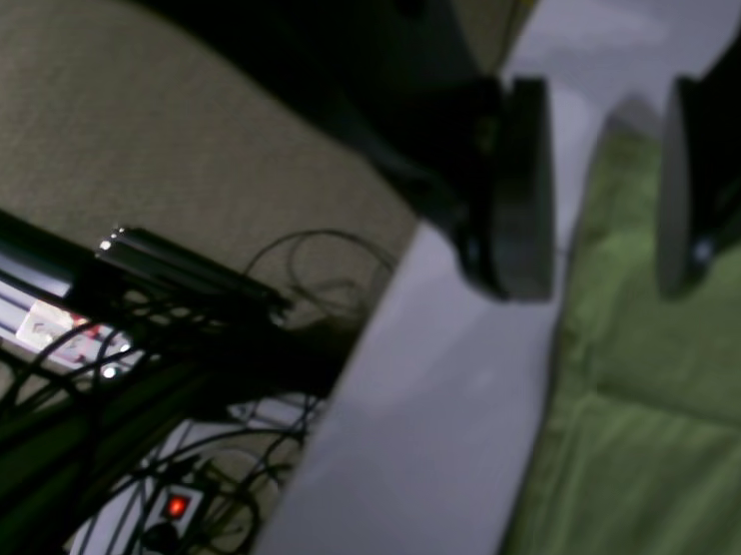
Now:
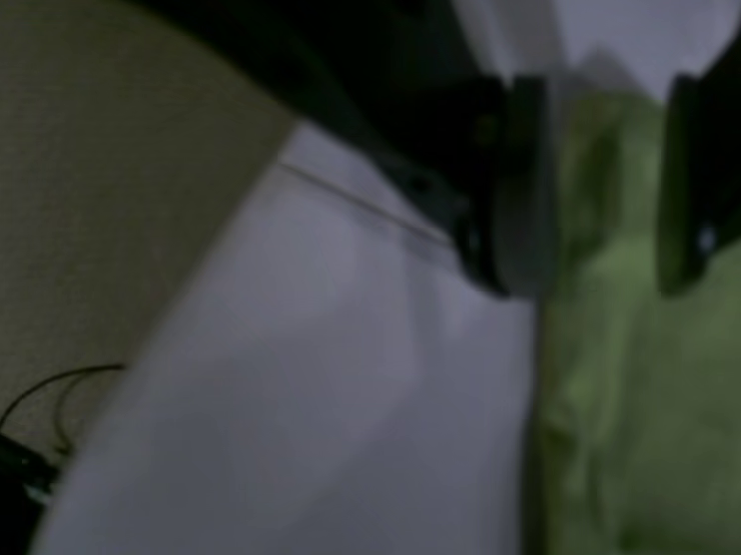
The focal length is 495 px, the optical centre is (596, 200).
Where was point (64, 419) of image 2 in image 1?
[294, 265]
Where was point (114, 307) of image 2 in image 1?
[329, 188]
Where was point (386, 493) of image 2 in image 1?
[488, 341]
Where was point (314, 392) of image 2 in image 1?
[459, 297]
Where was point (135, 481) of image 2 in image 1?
[396, 326]
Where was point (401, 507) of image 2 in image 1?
[494, 348]
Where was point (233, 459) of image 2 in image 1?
[430, 320]
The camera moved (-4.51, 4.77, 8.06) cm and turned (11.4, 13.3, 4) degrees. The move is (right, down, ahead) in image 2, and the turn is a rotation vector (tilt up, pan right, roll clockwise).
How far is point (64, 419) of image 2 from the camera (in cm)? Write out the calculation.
Match in image 1: (294, 265)
Lens distortion: too large to triangulate
Depth by eye ≈ 56.3 cm
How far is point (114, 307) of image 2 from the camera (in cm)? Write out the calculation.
Match in image 1: (329, 188)
Lens distortion: too large to triangulate
Depth by eye ≈ 62.7 cm
